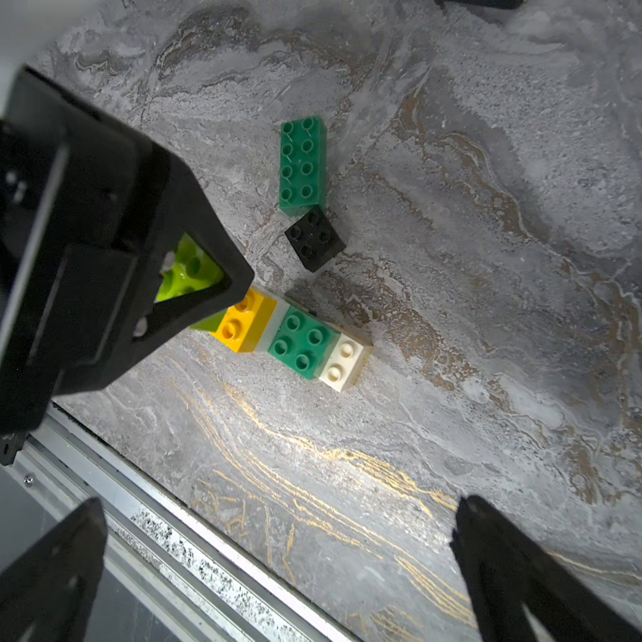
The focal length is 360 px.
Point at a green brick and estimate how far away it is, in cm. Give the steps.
Pixel: (304, 135)
Opposite edges: (280, 166), (325, 166)
Span in pixels = 325 - 280 = 45 px
Physical span: about 3.4 cm
Distance from the camera = focal length * physical span / span in pixels = 360 * 3.4 / 45 = 27.2 cm
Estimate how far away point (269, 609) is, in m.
0.269
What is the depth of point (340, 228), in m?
0.276
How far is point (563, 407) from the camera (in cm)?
21.4
